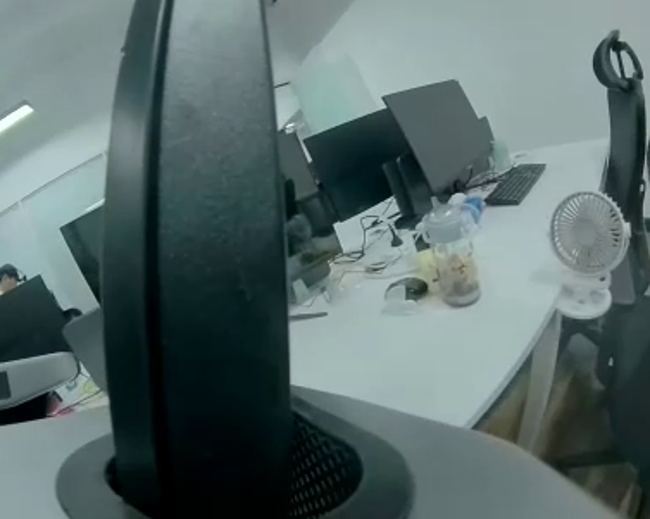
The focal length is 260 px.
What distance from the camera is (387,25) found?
83.92 inches

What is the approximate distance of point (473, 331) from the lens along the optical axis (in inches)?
17.12

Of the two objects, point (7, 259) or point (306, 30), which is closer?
point (7, 259)

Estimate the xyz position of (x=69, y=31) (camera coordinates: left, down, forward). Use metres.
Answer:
(2.311, -2.353, 1.207)

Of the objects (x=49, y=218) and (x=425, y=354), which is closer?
(x=425, y=354)

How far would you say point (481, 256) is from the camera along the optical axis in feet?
2.043

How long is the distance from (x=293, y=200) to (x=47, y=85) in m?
3.554

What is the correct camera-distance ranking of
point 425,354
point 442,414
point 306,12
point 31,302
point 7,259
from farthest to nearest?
1. point 306,12
2. point 7,259
3. point 31,302
4. point 425,354
5. point 442,414

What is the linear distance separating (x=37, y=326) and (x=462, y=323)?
1434 mm

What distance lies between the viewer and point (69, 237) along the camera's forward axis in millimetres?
376

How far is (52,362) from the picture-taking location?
11.6cm

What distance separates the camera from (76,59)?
1600 mm

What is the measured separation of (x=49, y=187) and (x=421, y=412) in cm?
347.9

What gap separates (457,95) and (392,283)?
983 millimetres

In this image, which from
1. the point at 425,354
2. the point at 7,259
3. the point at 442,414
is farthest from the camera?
the point at 7,259

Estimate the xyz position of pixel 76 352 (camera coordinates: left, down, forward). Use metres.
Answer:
(0.654, 0.276, 0.478)

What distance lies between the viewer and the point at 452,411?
1.057 ft

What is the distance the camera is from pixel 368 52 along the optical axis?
243.7cm

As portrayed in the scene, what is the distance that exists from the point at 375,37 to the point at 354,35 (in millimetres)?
278

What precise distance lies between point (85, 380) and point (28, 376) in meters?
0.859

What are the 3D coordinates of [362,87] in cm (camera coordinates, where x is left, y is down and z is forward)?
(-52.1, -189.7, 268.3)

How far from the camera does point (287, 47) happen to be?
301.0 centimetres
